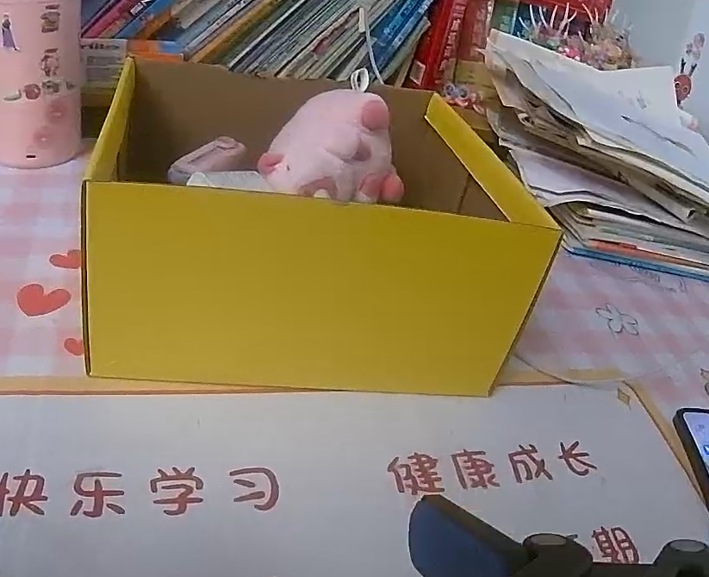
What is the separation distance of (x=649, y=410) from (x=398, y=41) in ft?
1.610

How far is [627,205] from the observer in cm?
57.6

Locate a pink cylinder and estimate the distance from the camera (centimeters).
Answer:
[34,72], 46.1 centimeters

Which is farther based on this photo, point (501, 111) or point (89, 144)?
point (501, 111)

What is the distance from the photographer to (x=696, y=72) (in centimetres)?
72.3

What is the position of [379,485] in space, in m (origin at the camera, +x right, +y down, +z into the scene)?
(0.015, 0.099, 0.319)

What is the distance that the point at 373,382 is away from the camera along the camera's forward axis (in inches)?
14.50

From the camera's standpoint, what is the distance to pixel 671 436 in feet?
1.365

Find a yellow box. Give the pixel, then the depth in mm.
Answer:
(306, 299), 324 mm

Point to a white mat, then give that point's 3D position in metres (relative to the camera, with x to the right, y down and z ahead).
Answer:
(265,464), at (-0.043, 0.088, 0.312)

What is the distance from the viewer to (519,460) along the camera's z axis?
359mm

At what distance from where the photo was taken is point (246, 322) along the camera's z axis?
0.325 m

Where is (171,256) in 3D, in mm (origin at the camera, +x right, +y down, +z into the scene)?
(-85, -16, 293)

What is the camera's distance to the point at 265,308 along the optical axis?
32.2 cm

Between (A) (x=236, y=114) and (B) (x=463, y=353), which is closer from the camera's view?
(B) (x=463, y=353)

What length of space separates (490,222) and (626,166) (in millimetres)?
334

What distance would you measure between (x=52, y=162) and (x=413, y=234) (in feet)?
1.199

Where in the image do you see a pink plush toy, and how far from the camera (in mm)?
(337, 143), 416 mm

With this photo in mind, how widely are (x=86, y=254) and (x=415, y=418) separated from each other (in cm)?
20.3

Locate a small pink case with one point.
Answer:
(208, 156)

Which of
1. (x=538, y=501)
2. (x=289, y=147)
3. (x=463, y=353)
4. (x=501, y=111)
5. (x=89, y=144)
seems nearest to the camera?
(x=538, y=501)

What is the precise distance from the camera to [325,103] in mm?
432
